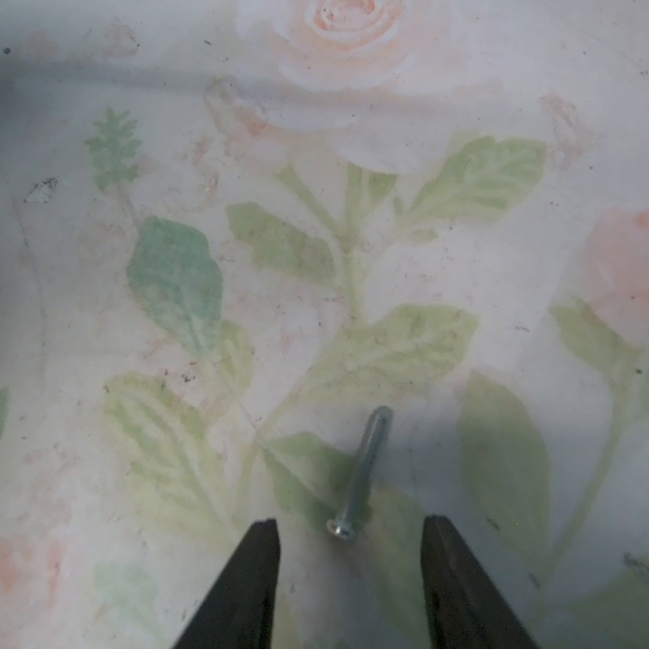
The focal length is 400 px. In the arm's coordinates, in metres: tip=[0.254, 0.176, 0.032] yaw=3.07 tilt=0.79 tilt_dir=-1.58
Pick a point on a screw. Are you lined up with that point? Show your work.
Screw: pixel (339, 524)
Spot straight below the gripper: (346, 520)
Gap right in the picture ≈ -0.002 m
Gap up in the picture ≈ -0.001 m
Picture right, in the arm's axes = (cos(yaw), sin(yaw)) = (cos(3.07), sin(3.07)) = (-0.997, 0.072)
Picture up, in the arm's axes = (-sin(yaw), cos(yaw)) = (-0.072, -0.997)
Move = gap right · picture right + gap up · picture up = -0.002 · (-0.997, 0.072) + (-0.001) · (-0.072, -0.997) = (0.002, 0.001) m
Target = tip + move = (0.254, 0.176) + (0.002, 0.001) = (0.256, 0.177) m
Length of the move = √(0.002² + 0.001²) = 0.002 m
Lined up (within 0.02 m)? 0.002 < 0.02, so yes
